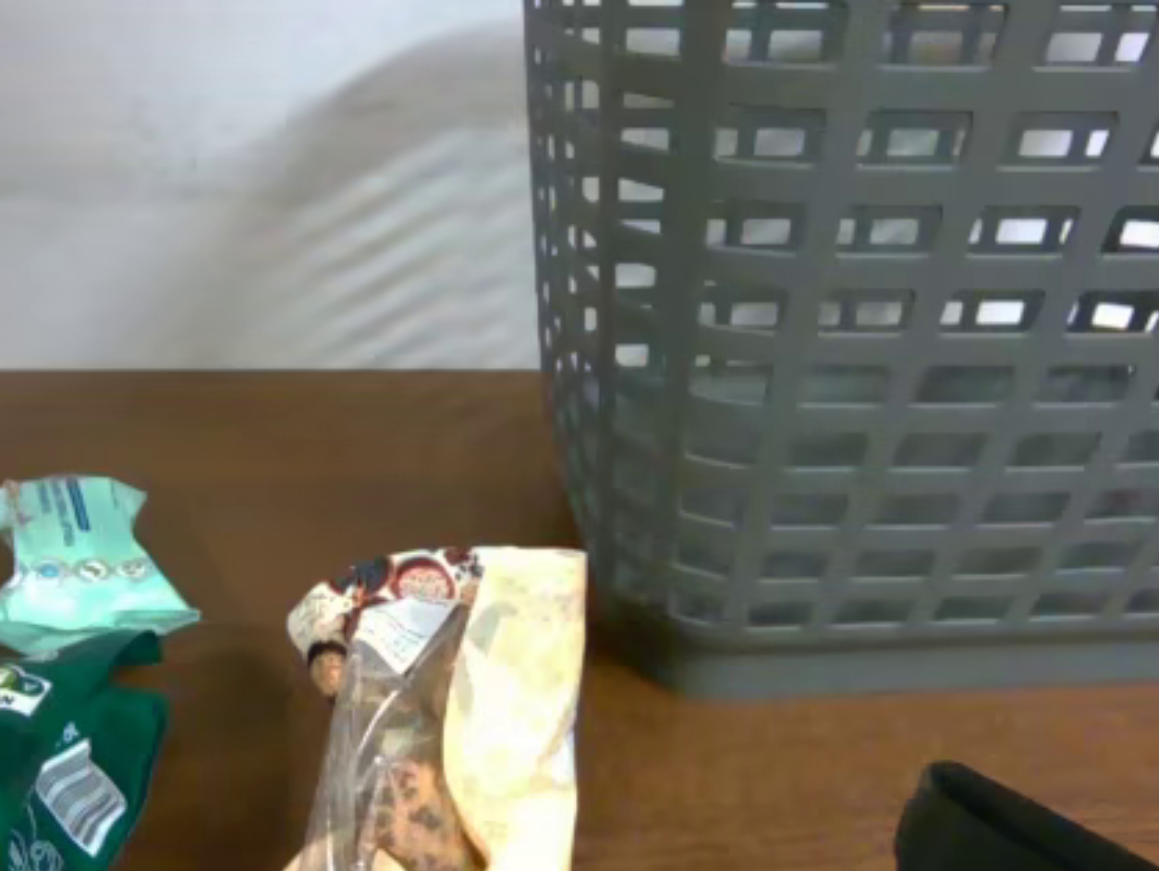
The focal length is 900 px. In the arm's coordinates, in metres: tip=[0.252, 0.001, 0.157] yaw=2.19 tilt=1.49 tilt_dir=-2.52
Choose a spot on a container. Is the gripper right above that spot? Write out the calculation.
Container: at (908, 331)
Spot straight below the gripper: below the image
Gap right in the image ≈ 0.121 m
Gap up in the image ≈ 0.172 m
Image right, in the arm's axes = (cos(yaw), sin(yaw)) = (cos(2.19), sin(2.19)) = (-0.580, 0.814)
Image up, in the arm's axes = (-sin(yaw), cos(yaw)) = (-0.814, -0.580)
Move = gap right × image right + gap up × image up = 0.121 × (-0.580, 0.814) + 0.172 × (-0.814, -0.580) = (-0.210, -0.001) m
Goal = tip + move = (0.252, 0.001) + (-0.210, -0.001) = (0.042, 0.000) m
Length of the move = √((-0.210)² + (-0.001)²) = 0.210 m
Lined up (within 0.02 m)? 0.210 ≥ 0.02, so no
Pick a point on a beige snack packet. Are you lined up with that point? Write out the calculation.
Beige snack packet: at (439, 778)
Spot straight below the gripper: below the image
Gap right in the image ≈ -0.006 m
Gap up in the image ≈ 0.106 m
Image right, in the arm's axes = (cos(yaw), sin(yaw)) = (cos(2.19), sin(2.19)) = (-0.580, 0.814)
Image up, in the arm's axes = (-sin(yaw), cos(yaw)) = (-0.814, -0.580)
Move = gap right × image right + gap up × image up = -0.006 × (-0.580, 0.814) + 0.106 × (-0.814, -0.580) = (-0.083, -0.066) m
Goal = tip + move = (0.252, 0.001) + (-0.083, -0.066) = (0.169, -0.065) m
Length of the move = √((-0.083)² + (-0.066)²) = 0.106 m
Lined up (within 0.02 m)? 0.106 ≥ 0.02, so no
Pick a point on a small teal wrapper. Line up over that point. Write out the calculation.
Small teal wrapper: at (73, 564)
Spot straight below the gripper: below the image
Gap right in the image ≈ -0.153 m
Gap up in the image ≈ 0.225 m
Image right, in the arm's axes = (cos(yaw), sin(yaw)) = (cos(2.19), sin(2.19)) = (-0.580, 0.814)
Image up, in the arm's axes = (-sin(yaw), cos(yaw)) = (-0.814, -0.580)
Move = gap right × image right + gap up × image up = -0.153 × (-0.580, 0.814) + 0.225 × (-0.814, -0.580) = (-0.094, -0.255) m
Goal = tip + move = (0.252, 0.001) + (-0.094, -0.255) = (0.158, -0.254) m
Length of the move = √((-0.094)² + (-0.255)²) = 0.272 m
Lined up already (within 0.02 m)? 0.272 ≥ 0.02, so no
